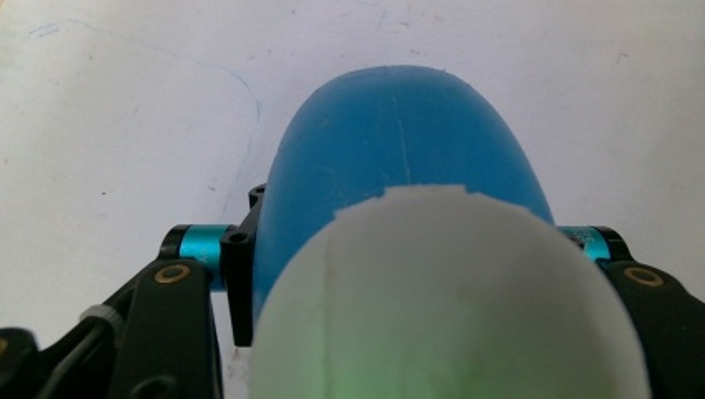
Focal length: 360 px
[request] quick q: the point at [37, 42] farther from cam than the white cap at pixel [449, 300]? (yes/no)
[reply] yes
[request] Tell me the distance from the viewpoint to the point at [220, 220]. Measure in mm. Leave out the unit.
[reply] 225
[request] Please determine how far apart the white cap at pixel [449, 300] and the point at [220, 220] are. Measure in mm. Leave out the unit.
[reply] 192
[request] What distance separates the point at [47, 177] from the camera? Measure in mm. Leave out the unit.
[reply] 234
[request] Estimate the camera's range to the point at [695, 195]. Measure in mm. Leave out the unit.
[reply] 215
[request] distance camera the point at [541, 59]
Measure in mm. Leave out the unit.
[reply] 228
[request] Given 100 mm, is the point at [177, 143] nearer the camera than that? (yes/no)
[reply] no
